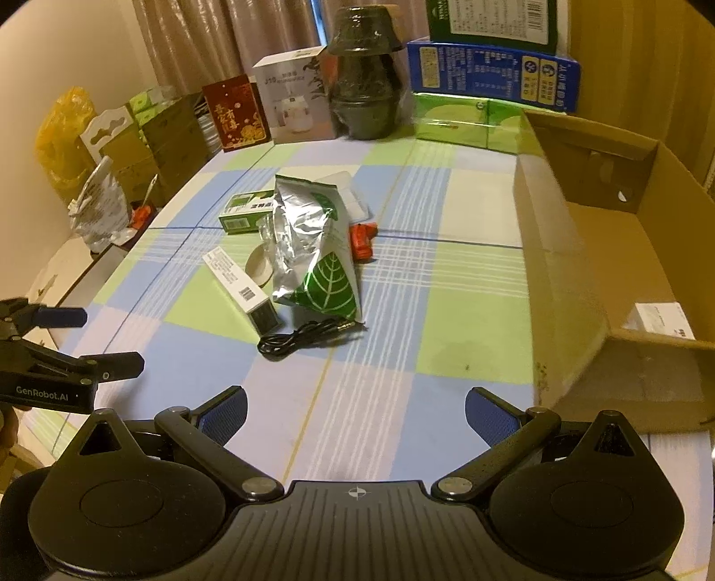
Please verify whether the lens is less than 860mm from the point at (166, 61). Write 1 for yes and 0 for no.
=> 0
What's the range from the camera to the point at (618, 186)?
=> 33.1cm
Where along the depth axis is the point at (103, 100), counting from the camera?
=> 114.0cm
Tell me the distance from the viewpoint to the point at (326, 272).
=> 30.0cm
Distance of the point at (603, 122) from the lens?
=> 50.8cm
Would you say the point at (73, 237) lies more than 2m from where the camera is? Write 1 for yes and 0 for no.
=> 0
